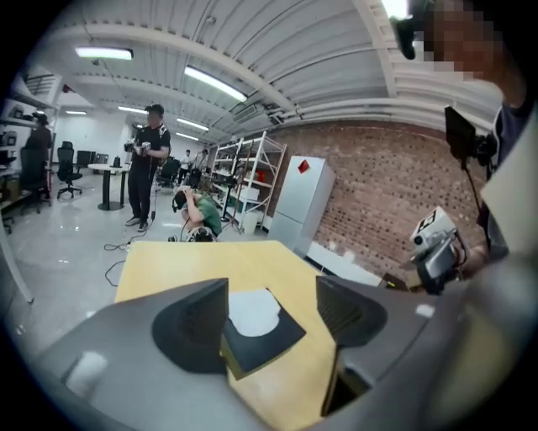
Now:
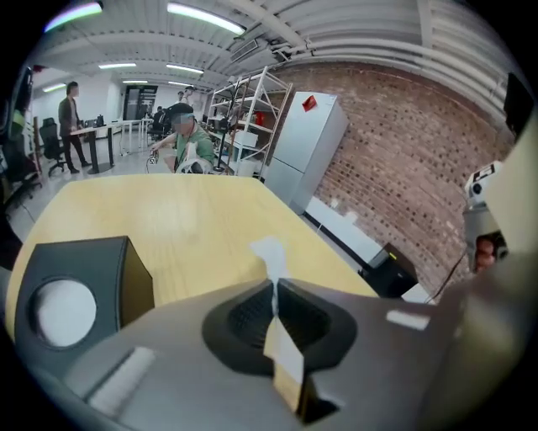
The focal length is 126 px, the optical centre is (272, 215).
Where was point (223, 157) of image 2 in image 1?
[228, 209]
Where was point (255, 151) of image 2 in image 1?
[258, 203]
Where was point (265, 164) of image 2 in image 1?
[266, 214]
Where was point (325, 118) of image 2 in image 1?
[317, 177]
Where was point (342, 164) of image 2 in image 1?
[334, 211]
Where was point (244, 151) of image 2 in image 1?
[247, 204]
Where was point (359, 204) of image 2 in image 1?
[354, 243]
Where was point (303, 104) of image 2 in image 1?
[299, 167]
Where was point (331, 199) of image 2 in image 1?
[329, 243]
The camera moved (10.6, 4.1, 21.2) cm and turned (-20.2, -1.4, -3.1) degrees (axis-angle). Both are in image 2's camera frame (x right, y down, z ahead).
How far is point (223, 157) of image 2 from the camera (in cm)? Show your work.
In image 1: (228, 209)
Lens distortion: small
Without the rotation = (228, 209) rotated by (20.2, 1.4, 3.1) degrees = (229, 159)
Parallax in x = 229 - 223 = 6 px, too small to triangulate
Estimated depth ≈ 270.0 cm
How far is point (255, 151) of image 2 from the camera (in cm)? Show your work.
In image 1: (258, 203)
Lens distortion: small
Without the rotation = (258, 203) rotated by (20.2, 1.4, 3.1) degrees = (262, 154)
Parallax in x = 262 - 255 = 7 px, too small to triangulate
Estimated depth ≈ 232.2 cm
